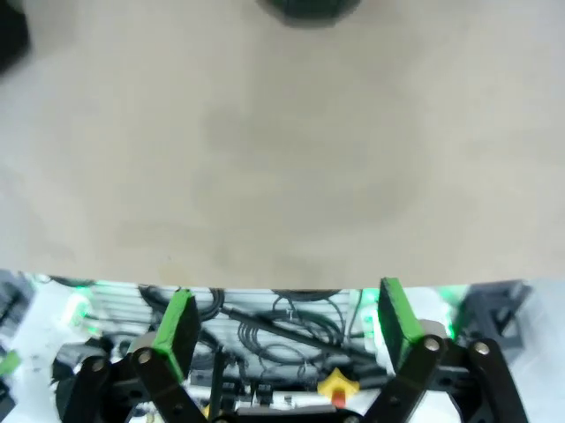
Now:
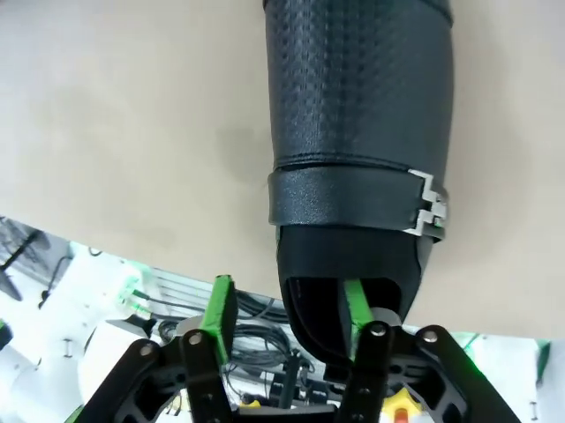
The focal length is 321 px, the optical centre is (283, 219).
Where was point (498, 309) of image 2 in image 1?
[302, 266]
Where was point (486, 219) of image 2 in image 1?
[230, 193]
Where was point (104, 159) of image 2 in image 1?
[22, 208]
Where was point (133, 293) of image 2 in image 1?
[85, 316]
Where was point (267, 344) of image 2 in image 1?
[201, 345]
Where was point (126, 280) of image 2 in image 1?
[77, 307]
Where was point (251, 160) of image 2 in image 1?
[85, 191]
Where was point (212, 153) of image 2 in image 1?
[68, 192]
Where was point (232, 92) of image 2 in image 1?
[64, 155]
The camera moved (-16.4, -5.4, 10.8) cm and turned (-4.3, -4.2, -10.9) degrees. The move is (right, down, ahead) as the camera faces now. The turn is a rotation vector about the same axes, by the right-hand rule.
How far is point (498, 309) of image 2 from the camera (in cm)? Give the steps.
Match in image 1: (302, 266)
Lens distortion: too large to triangulate
Depth ~ 24.6 cm
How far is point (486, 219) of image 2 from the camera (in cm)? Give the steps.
Match in image 1: (230, 193)
Lens distortion: too large to triangulate
Depth ~ 19.4 cm
